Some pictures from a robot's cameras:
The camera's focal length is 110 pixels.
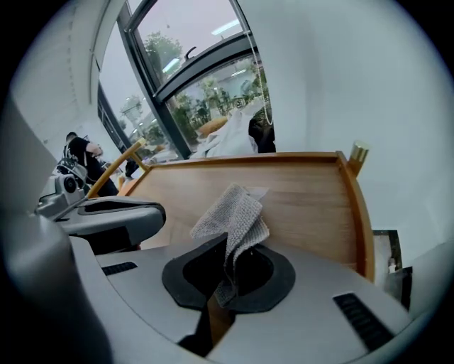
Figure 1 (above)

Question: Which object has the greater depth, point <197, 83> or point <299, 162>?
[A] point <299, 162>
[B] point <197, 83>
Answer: B

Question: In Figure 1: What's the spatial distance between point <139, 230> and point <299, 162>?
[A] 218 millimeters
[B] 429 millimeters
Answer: A

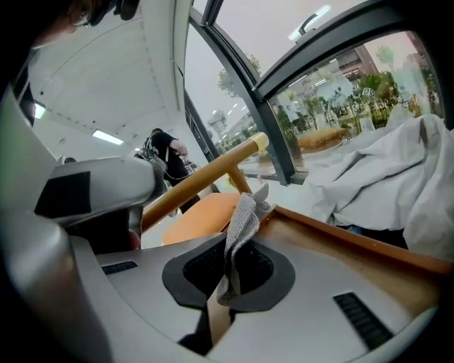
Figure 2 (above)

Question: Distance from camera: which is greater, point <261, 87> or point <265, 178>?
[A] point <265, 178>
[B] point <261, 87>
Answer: A

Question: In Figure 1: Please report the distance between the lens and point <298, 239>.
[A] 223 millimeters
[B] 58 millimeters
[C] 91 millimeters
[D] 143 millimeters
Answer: C

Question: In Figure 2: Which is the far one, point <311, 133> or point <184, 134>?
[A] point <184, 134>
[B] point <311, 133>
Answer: A

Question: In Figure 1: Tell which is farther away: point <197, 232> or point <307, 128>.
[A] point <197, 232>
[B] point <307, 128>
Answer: B

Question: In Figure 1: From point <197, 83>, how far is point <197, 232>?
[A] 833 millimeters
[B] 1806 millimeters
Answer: A

